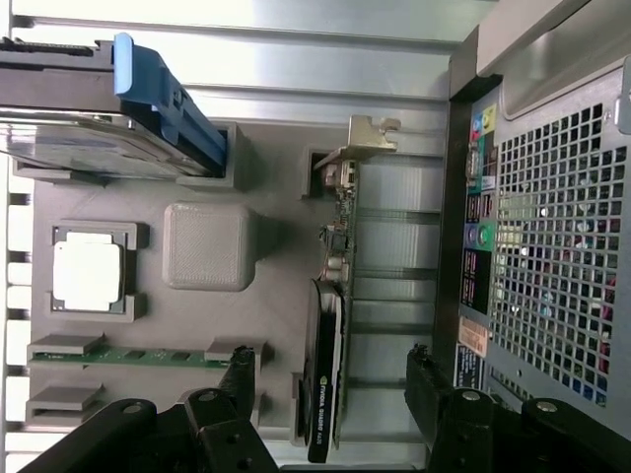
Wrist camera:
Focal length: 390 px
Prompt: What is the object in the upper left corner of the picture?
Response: A hard drive with a blue part

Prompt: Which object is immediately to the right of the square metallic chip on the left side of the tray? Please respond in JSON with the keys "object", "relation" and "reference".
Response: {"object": "rounded grey block", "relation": "next to, on the right", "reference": "square metallic chip"}

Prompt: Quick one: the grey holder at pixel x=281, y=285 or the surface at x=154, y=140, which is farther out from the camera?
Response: grey holder at pixel x=281, y=285

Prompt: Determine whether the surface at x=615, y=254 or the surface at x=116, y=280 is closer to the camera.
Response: surface at x=615, y=254

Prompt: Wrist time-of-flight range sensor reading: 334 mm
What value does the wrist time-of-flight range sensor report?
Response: 334 mm

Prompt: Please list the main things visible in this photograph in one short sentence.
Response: The photograph shows a hard drive with a blue part, a processor, a rounded grey block, a green memory module, an expansion card, a grey tray, a computer case and black gripper fingers.

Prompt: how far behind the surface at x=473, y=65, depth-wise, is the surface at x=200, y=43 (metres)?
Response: 0.045

